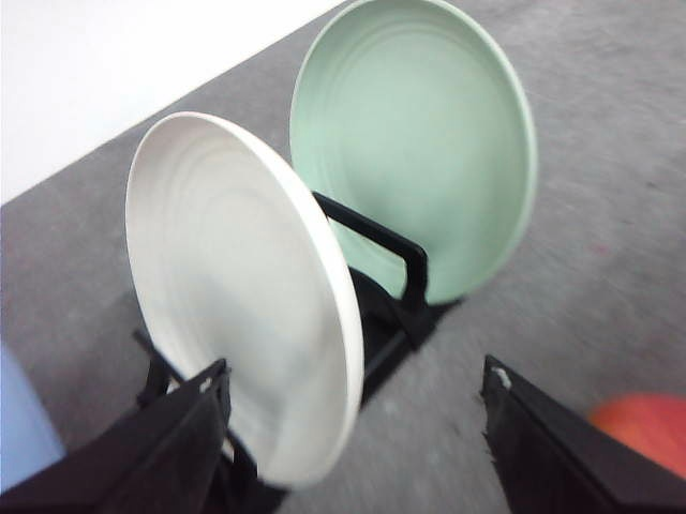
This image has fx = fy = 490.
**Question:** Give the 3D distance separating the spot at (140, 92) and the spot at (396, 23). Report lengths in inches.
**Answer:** 16

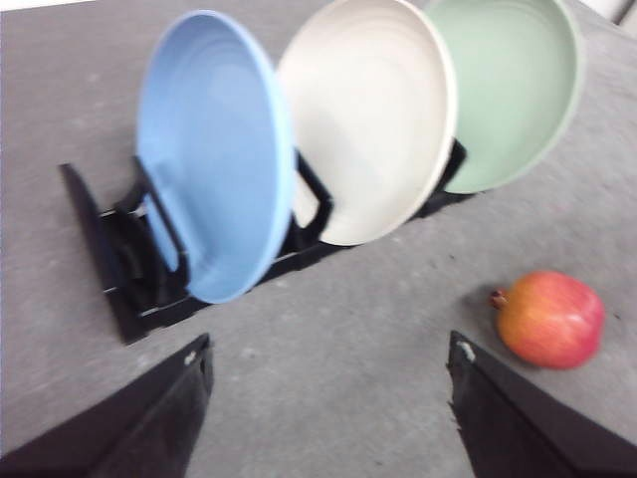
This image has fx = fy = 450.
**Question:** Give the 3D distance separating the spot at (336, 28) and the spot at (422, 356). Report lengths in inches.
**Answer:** 12

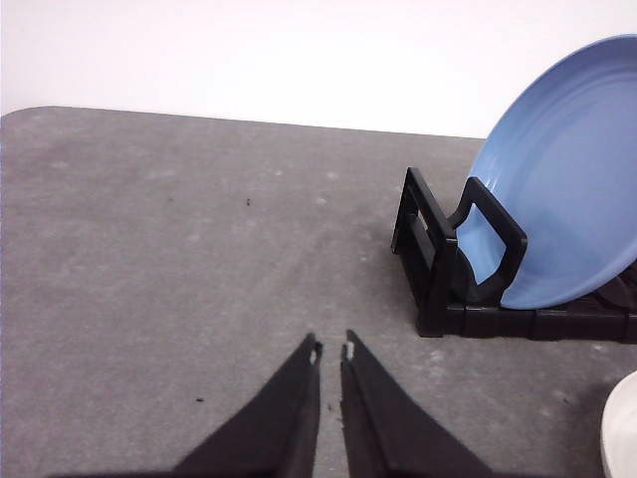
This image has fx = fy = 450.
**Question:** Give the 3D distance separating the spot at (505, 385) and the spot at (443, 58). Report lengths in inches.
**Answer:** 21

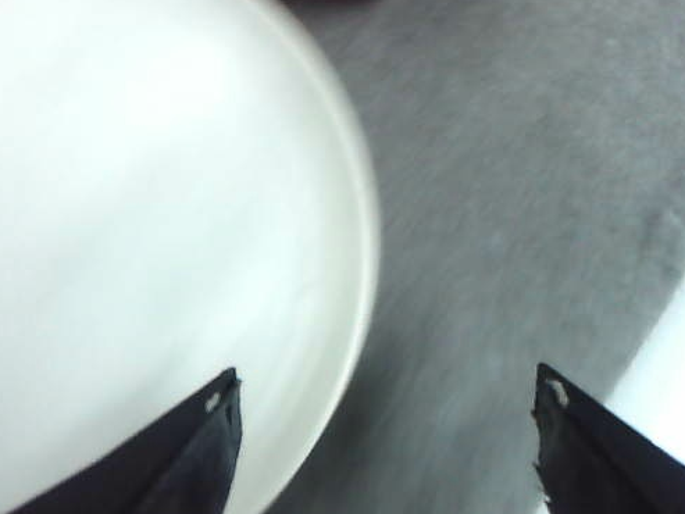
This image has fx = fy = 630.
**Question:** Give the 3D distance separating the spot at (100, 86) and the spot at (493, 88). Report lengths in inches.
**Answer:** 5

